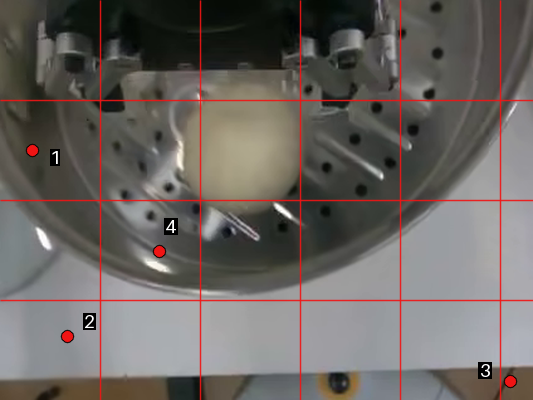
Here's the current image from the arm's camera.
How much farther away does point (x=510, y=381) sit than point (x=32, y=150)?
approximately 30.8 inches
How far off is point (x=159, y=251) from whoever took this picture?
approximately 10.4 inches
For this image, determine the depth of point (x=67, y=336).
approximately 17.3 inches
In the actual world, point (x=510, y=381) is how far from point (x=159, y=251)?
approximately 43.3 inches
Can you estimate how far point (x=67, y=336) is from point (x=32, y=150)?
approximately 10.6 inches
